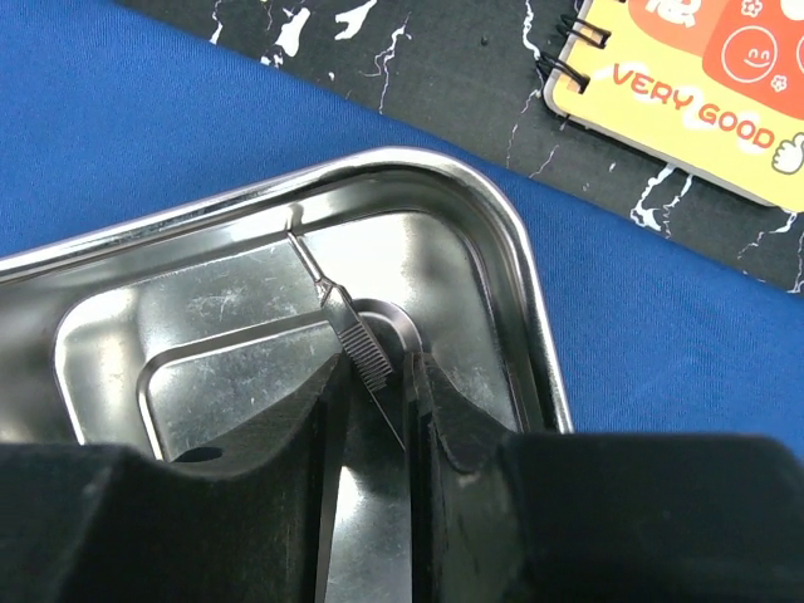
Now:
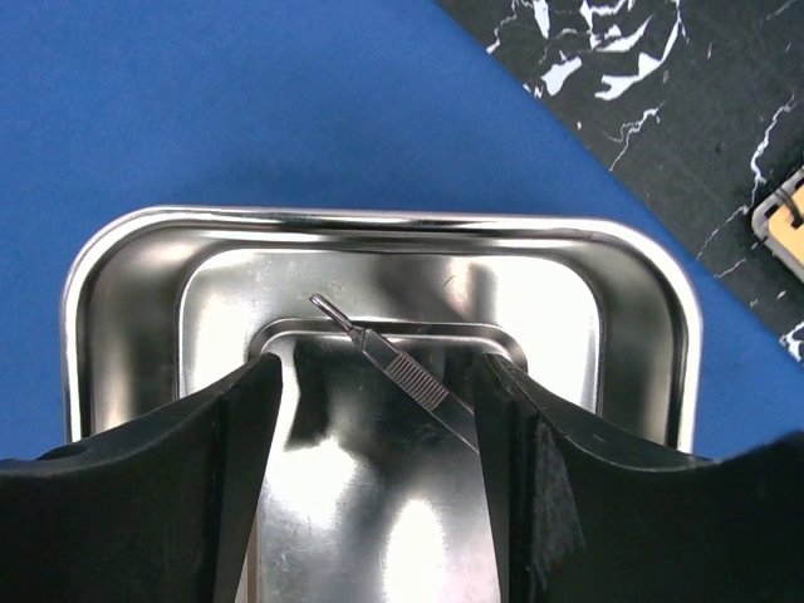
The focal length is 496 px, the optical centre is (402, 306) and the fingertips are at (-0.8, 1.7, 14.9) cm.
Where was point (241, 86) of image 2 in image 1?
out of view
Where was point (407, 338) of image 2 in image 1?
[283, 336]
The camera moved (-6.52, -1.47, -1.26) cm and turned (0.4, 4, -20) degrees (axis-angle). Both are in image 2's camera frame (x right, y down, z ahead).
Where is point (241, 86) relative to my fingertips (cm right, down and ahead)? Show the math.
In image 1: out of view, so can't triangulate
Depth ≈ 15.8 cm
Right of the camera = (x - centre x) * depth / focal length = (241 - 402) * 15.8 / 496 = -5.1 cm
Down from the camera = (y - centre y) * depth / focal length = (86 - 306) * 15.8 / 496 = -7.0 cm
From the fingertips = (right, down, depth) - fingertips = (-5.1, -7.0, 15.8) - (-0.8, 1.7, 14.9) = (-4.3, -8.7, 0.9) cm
Between the fingers? no
